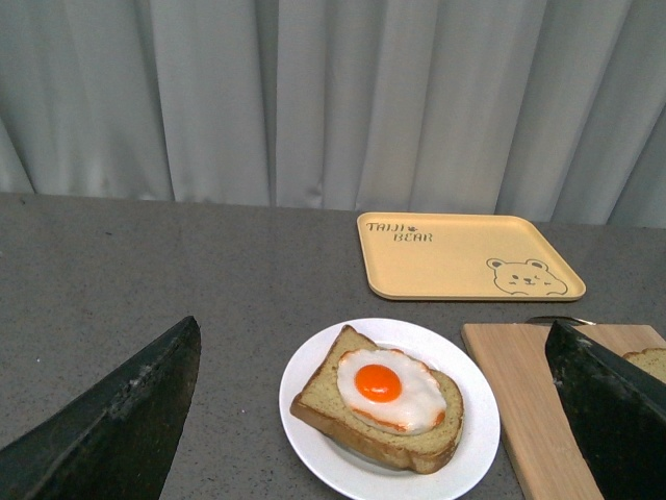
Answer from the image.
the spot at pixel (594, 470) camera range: 83 millimetres
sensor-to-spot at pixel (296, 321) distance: 505 millimetres
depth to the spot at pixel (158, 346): 84 millimetres
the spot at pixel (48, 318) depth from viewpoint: 486 millimetres
